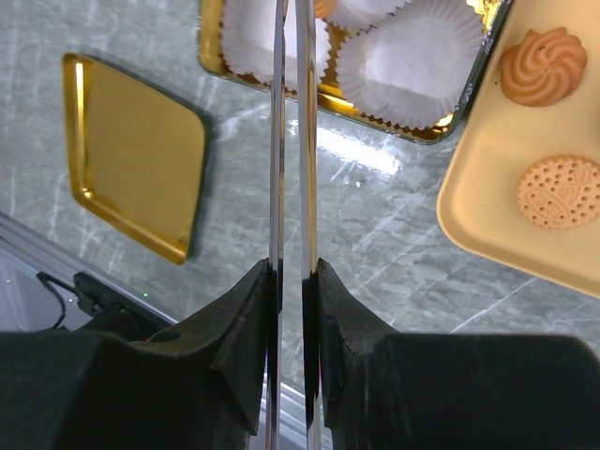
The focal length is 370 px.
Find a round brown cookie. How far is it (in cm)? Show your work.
Position in the image: (559, 187)
Endpoints: (558, 156), (558, 229)
Size in the image = 229 - 156 = 73 px
Actual size ~ 4.6 cm
Distance = focal length * actual size / size in the image = 370 * 4.6 / 73 = 23.3 cm
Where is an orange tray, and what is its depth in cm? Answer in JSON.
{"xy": [507, 136], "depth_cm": 23.0}
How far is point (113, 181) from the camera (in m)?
0.411
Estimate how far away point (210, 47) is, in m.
0.249
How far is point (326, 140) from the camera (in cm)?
28.5
